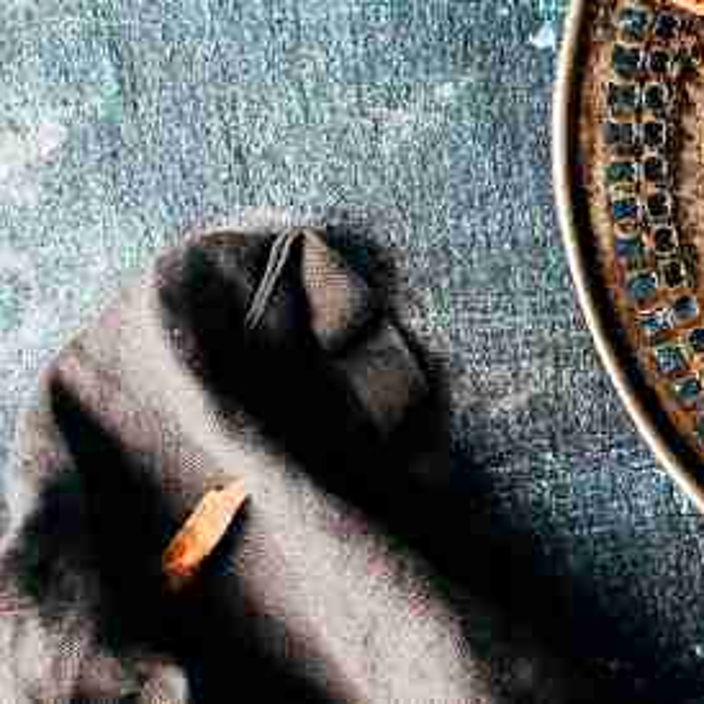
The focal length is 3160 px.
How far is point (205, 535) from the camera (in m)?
0.818
